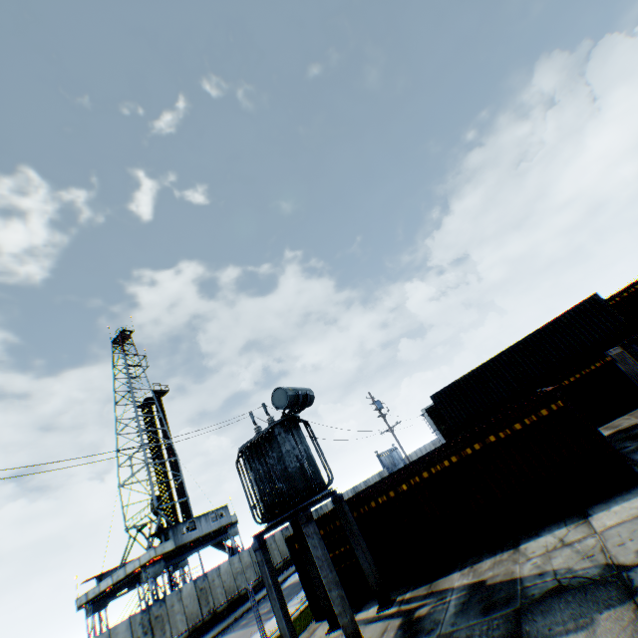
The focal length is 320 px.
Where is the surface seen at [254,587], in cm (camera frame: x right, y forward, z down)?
(-564, 2797, 2355)

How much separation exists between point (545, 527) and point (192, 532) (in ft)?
104

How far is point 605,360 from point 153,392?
151ft

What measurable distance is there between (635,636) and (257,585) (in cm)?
3209

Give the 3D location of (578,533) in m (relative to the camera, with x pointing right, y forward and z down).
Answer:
(6.47, 7.95, 5.35)

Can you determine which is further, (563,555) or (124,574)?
(124,574)

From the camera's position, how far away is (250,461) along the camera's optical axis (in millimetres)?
11953

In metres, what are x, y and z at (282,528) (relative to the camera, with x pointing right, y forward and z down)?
(-3.90, 34.22, 22.51)

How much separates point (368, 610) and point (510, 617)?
20.0ft

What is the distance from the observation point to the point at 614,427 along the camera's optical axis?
15.4m

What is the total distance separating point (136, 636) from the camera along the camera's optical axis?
20.3 m

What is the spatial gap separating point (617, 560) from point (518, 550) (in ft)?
10.2

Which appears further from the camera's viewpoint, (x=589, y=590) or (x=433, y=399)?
(x=433, y=399)

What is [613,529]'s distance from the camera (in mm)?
7289

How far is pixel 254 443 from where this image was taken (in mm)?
11836

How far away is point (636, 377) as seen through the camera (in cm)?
1380

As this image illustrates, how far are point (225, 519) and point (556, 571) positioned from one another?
34.6 m

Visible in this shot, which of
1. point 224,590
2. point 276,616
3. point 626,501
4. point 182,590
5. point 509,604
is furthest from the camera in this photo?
point 224,590

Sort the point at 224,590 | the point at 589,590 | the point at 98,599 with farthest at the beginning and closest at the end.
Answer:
the point at 98,599
the point at 224,590
the point at 589,590

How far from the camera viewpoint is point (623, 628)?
4.74 meters

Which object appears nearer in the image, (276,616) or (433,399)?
(276,616)

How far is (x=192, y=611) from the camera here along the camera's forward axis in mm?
23453

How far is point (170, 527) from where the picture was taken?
29.4 meters
